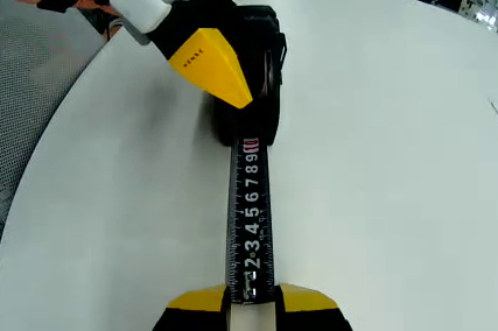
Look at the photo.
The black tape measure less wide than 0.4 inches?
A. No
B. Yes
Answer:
A.
